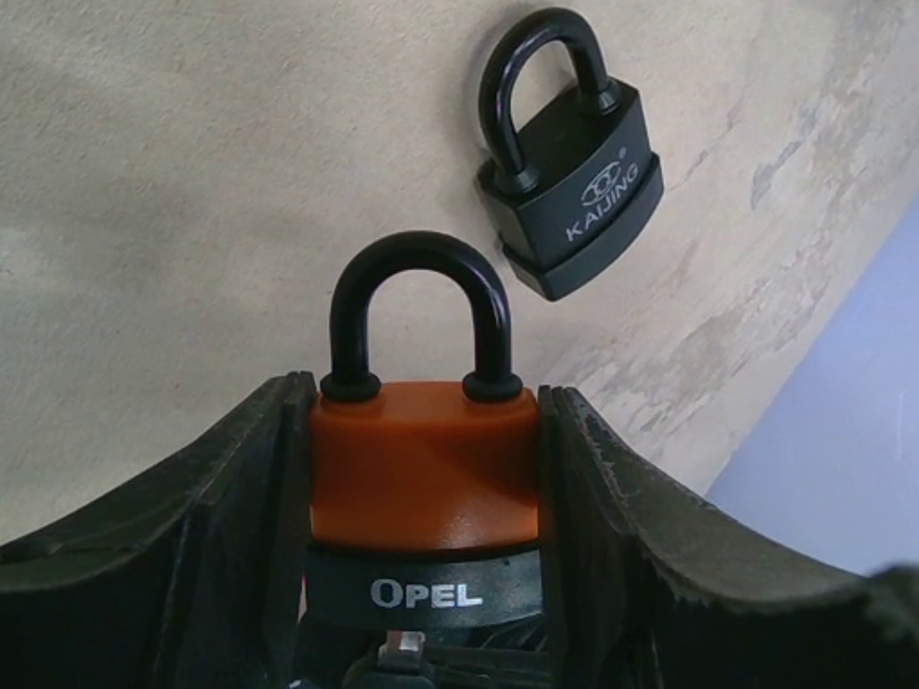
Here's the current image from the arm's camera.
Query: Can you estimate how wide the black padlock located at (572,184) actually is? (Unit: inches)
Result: 2 inches
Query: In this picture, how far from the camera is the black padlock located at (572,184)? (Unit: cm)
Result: 22 centimeters
